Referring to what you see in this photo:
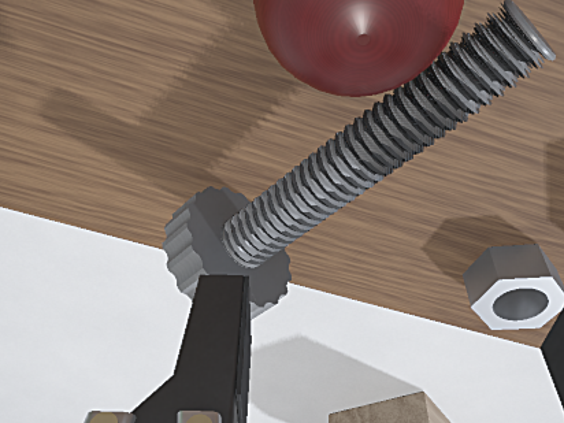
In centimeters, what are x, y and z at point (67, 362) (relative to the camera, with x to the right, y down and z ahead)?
(-9.3, 6.5, 24.2)

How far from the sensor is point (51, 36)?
13.5 cm

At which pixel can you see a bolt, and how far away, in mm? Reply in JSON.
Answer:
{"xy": [348, 162], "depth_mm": 128}

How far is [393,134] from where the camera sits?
0.396 ft

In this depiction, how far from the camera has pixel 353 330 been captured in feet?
0.708

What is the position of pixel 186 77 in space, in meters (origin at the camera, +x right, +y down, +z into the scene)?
(-0.025, -0.035, 0.141)

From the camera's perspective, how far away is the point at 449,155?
15.5 centimetres

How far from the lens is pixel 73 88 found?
0.145 m

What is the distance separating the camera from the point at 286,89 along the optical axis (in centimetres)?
14.3

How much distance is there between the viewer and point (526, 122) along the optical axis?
147mm

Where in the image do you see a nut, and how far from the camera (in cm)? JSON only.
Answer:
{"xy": [511, 274], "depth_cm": 17.1}

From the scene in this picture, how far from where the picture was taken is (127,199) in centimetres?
17.3
